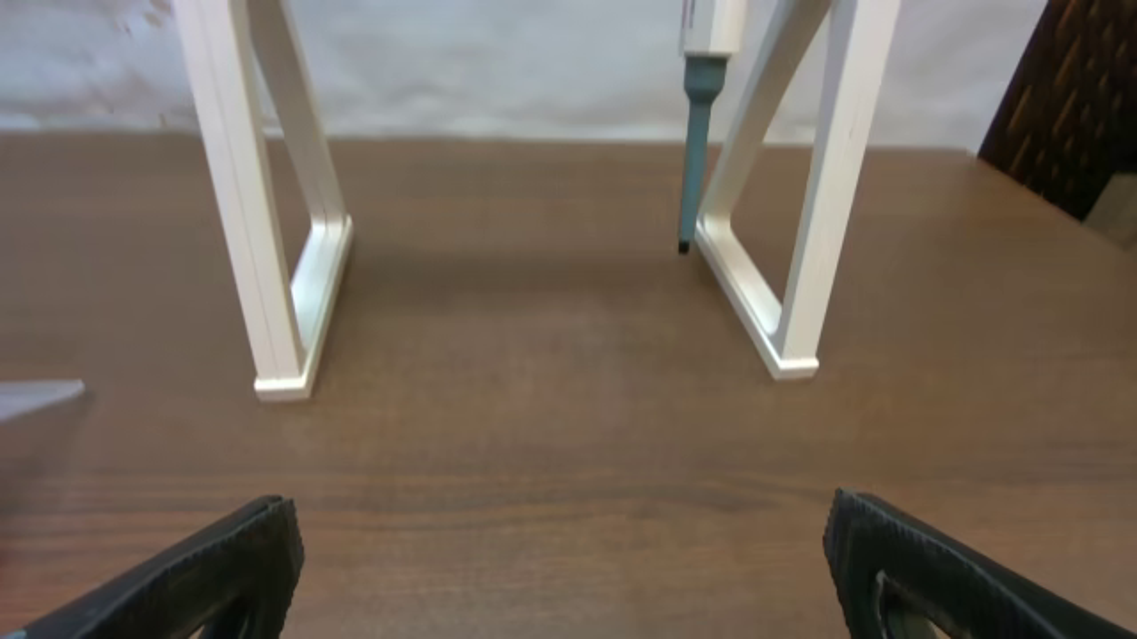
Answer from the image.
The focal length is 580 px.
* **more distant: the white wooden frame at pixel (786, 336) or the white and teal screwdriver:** the white wooden frame
